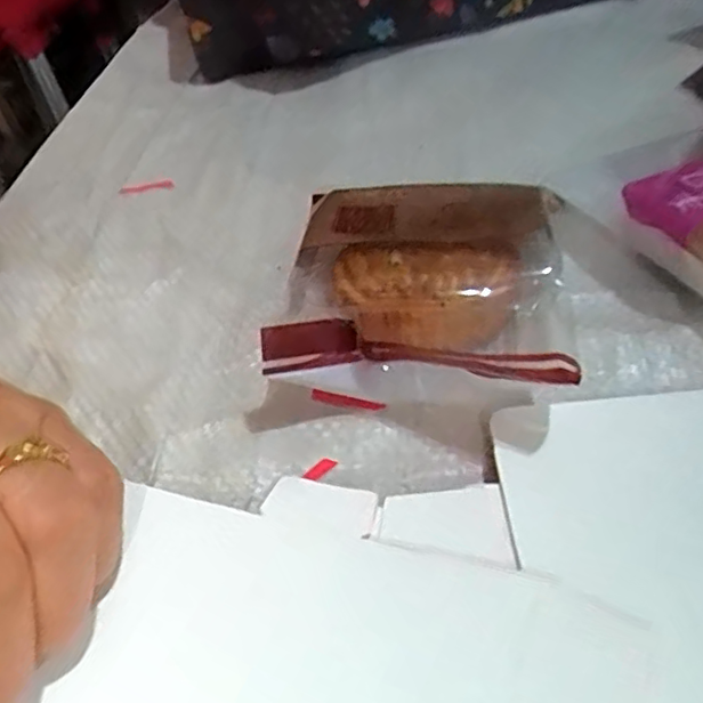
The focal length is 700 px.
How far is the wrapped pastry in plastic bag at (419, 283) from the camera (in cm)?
25.0
